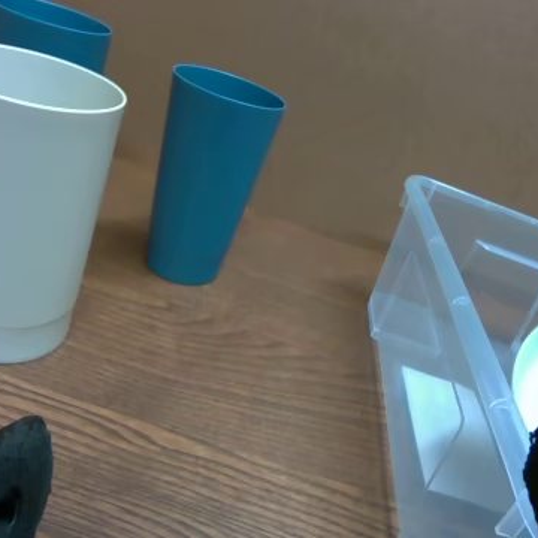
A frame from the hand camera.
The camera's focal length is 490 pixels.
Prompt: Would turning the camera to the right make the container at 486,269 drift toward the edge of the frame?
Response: no

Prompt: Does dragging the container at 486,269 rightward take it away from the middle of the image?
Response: yes

